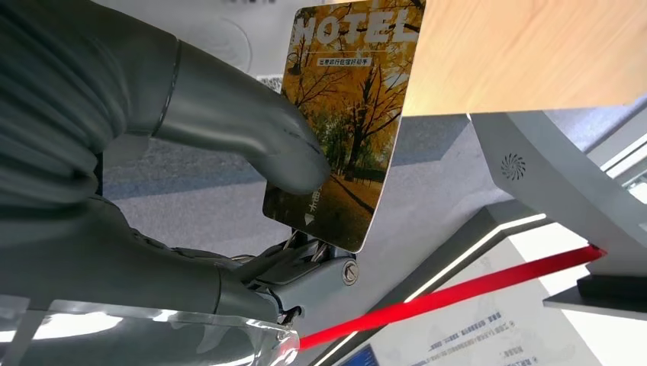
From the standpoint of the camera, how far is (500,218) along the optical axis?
3207 millimetres

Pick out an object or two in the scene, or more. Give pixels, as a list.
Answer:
- hotel key card (348, 115)

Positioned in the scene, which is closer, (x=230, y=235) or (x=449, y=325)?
(x=230, y=235)

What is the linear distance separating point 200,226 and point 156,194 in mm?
371

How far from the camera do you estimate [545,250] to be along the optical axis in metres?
3.04

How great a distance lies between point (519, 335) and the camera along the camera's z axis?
303.6 cm

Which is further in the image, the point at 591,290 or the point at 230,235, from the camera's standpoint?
the point at 230,235

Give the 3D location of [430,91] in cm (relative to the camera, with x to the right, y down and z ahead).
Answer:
(8.9, -8.0, 27.1)

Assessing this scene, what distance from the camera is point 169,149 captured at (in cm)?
127.1

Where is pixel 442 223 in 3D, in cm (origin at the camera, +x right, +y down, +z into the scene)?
(116.0, 35.5, 317.6)

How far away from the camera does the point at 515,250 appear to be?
3.04m

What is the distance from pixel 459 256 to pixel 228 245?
257.3 cm

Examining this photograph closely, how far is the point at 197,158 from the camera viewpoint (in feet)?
4.47

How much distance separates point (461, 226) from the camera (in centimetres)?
347.2

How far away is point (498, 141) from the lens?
3.918ft

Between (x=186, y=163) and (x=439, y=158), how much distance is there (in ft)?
4.96

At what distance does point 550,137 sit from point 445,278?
292.9 centimetres

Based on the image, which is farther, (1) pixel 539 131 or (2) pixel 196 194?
(2) pixel 196 194
